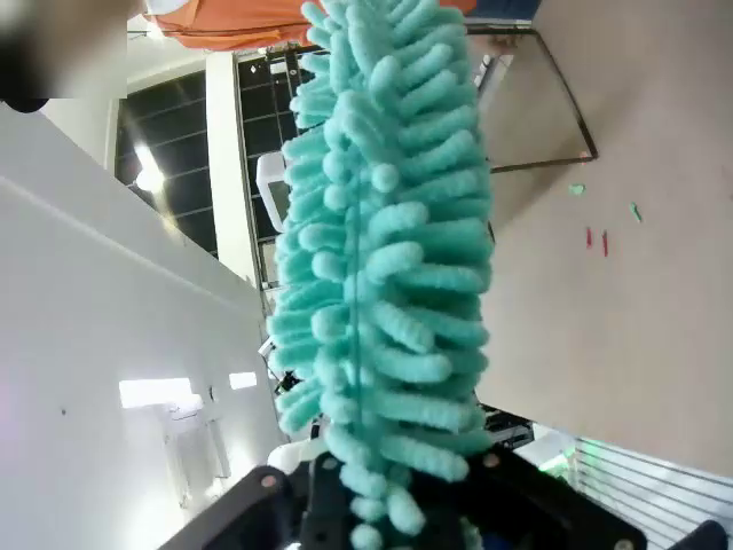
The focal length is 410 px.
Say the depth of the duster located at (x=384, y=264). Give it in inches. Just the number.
3.9
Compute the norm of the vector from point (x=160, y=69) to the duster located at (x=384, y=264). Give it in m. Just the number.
7.337
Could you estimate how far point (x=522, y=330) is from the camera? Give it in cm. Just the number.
75.6
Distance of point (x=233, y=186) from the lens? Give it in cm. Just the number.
572.5
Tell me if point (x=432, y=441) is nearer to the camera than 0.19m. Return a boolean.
True
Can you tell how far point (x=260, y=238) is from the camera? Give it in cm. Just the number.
587.1
